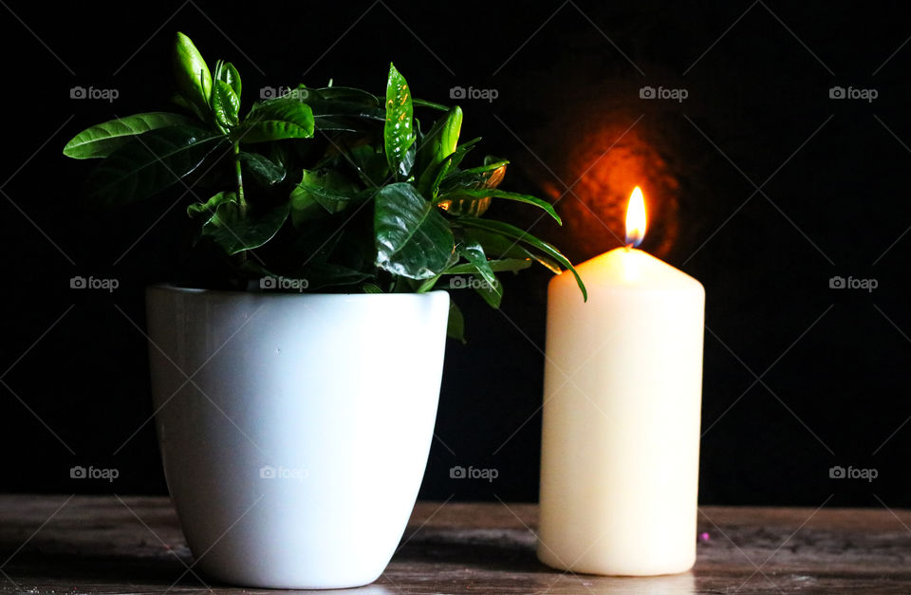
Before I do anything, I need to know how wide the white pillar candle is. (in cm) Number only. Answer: 6.4
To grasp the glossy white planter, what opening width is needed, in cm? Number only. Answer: 11.0
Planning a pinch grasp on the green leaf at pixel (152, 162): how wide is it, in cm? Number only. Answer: 2.2
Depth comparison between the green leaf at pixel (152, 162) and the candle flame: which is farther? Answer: candle flame
